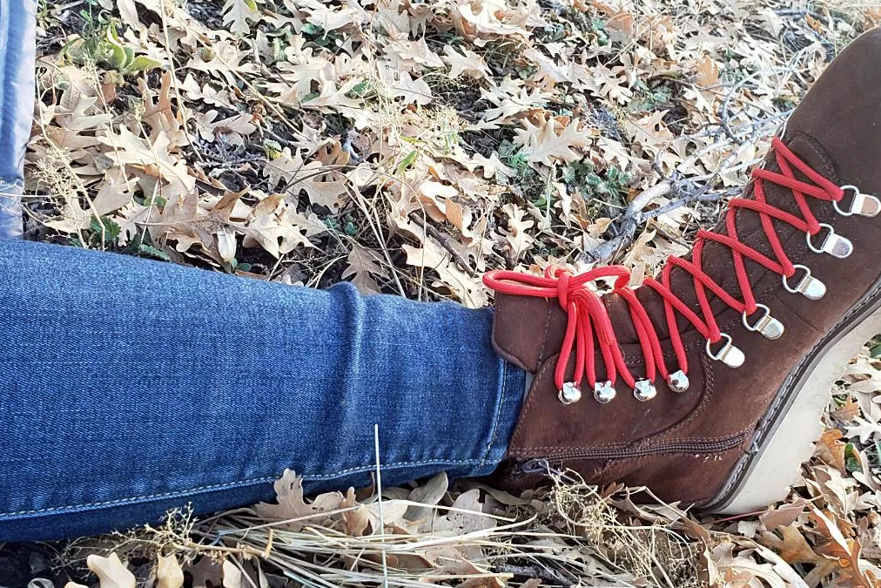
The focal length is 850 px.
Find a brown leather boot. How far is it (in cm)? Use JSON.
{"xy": [760, 284], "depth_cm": 43.6}
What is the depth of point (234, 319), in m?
0.34
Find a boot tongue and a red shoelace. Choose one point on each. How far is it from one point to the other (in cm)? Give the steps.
Boot tongue: pixel (547, 319), depth: about 41.2 cm
Red shoelace: pixel (705, 322), depth: about 43.4 cm
Gap across the image: about 8.1 cm
Depth gap = 43.4 - 41.2 = 2.2 cm
Straight-line distance = sqrt(gap across the image^2 + depth gap^2) = sqrt(8.1^2 + 2.2^2) = 8.4 cm
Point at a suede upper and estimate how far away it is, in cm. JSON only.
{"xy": [725, 399], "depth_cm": 42.7}
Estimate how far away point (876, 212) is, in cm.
41.6
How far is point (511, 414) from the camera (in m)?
0.40
